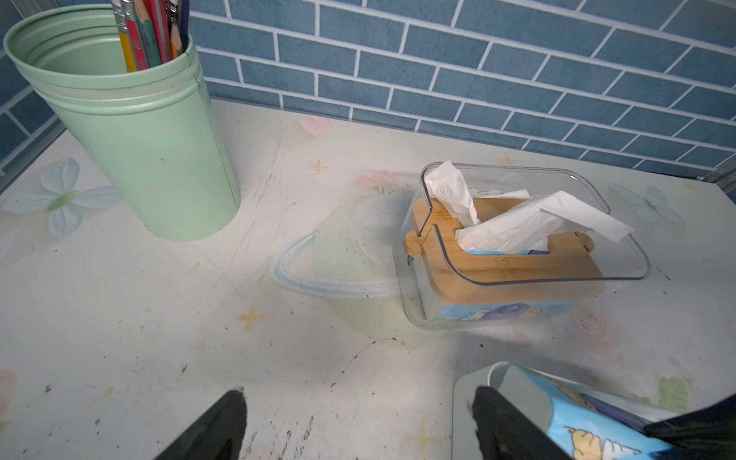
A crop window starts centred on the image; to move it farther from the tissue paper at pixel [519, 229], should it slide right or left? Left.
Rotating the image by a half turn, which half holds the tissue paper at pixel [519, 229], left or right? Left.
